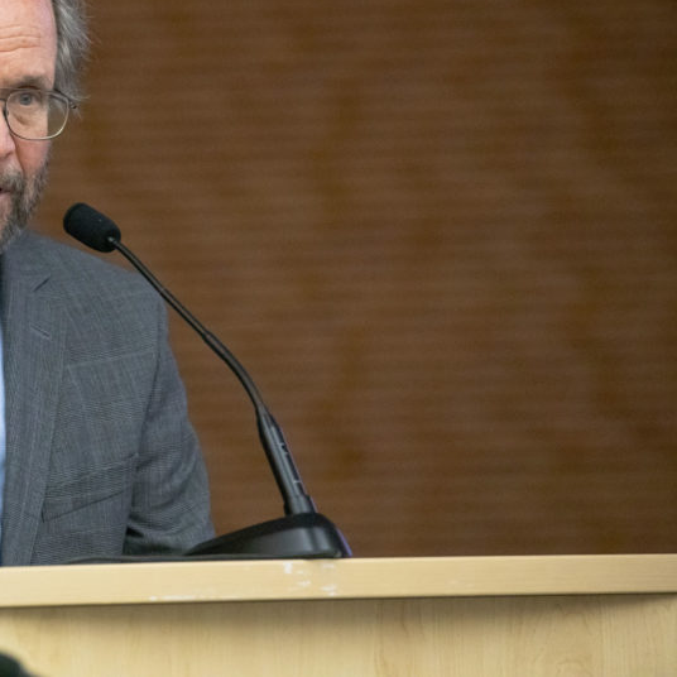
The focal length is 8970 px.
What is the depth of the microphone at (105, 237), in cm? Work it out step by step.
Edge pixels: (72, 205), (277, 559)
Actual size parallel to the image plane ≈ 29.1 cm
Size in pixels = √((277 − 72)² + (559 − 205)²) = 409 px
Depth = focal length × actual size ÷ size in pixels = 8970 × 29.1 ÷ 409 = 638.2 cm
